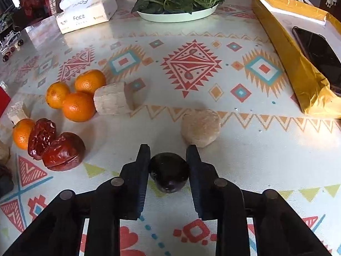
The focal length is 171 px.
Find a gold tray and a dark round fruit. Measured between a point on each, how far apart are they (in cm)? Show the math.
Gold tray: pixel (305, 85), depth ~ 12.6 cm
Dark round fruit: pixel (169, 174), depth ~ 9.9 cm
Difference across the image ~ 14.9 cm
Depth difference = 12.6 - 9.9 = 2.7 cm
Total distance = sqrt(difference across the image**2 + depth difference**2) = sqrt(14.9**2 + 2.7**2) = 15.1 cm
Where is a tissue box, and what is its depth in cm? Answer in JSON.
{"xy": [85, 11], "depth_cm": 31.3}
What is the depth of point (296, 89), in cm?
14.4
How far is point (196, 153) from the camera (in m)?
0.105
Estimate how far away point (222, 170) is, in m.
0.118
